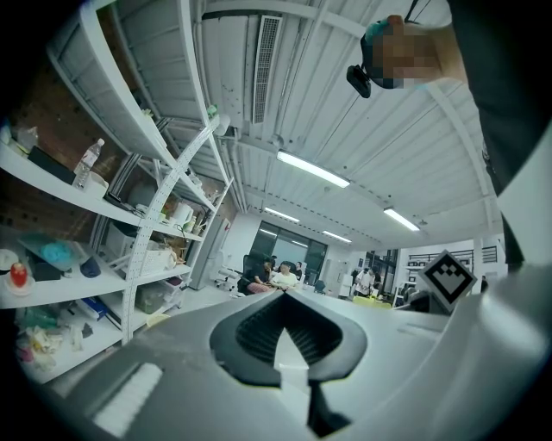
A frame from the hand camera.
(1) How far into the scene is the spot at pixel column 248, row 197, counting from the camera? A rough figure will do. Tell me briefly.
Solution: Close to 4.3m.
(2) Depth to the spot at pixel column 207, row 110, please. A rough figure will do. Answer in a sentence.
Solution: It's about 0.7m away.
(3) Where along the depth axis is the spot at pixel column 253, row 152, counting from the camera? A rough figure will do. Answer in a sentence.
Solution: The depth is 2.3m.
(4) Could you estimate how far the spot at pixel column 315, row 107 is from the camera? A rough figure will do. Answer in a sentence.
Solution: It's 1.2m away.
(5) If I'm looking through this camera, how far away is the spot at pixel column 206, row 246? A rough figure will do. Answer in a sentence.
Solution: That's 2.1m.
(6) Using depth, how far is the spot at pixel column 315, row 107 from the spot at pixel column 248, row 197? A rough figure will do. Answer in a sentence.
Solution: The distance is about 3.5m.
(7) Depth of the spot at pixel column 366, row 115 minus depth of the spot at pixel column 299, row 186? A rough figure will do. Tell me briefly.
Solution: Just about -1.9m.
